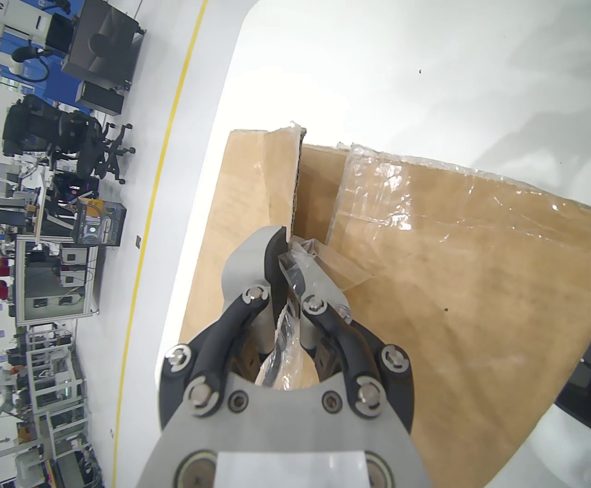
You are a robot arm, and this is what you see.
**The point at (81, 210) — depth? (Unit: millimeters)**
Approximately 2170 millimeters.

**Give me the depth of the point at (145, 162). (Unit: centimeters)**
It's roughly 215.6 centimeters from the lens.

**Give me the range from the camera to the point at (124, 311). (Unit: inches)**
91.4 inches.

